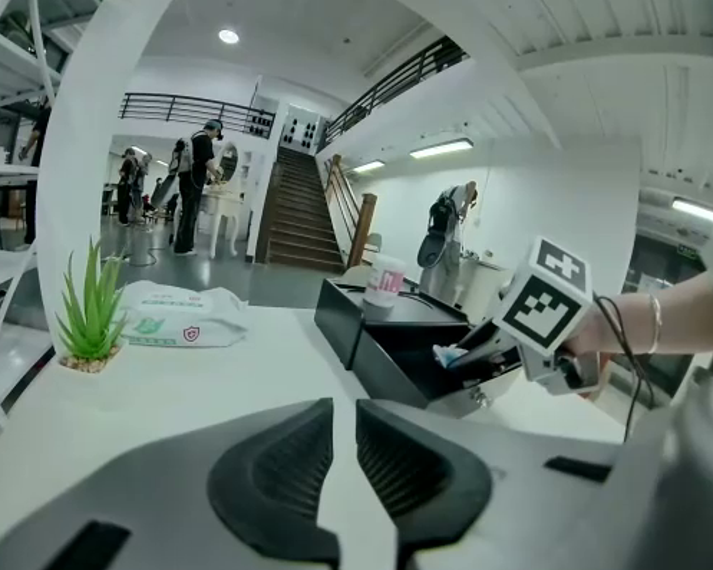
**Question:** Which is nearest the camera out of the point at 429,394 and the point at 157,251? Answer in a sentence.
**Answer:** That's the point at 429,394.

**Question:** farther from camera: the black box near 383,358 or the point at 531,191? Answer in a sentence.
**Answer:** I'd go with the point at 531,191.

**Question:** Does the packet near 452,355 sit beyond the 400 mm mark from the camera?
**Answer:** No.

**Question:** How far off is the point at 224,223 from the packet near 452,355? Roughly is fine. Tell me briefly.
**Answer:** roughly 3415 mm

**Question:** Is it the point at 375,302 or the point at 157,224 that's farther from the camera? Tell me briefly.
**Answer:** Looks like the point at 157,224.

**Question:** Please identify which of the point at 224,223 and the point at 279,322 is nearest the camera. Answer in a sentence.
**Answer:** The point at 279,322 is closer.

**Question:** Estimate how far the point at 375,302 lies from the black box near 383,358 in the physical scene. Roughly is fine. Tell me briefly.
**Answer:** About 134 mm.

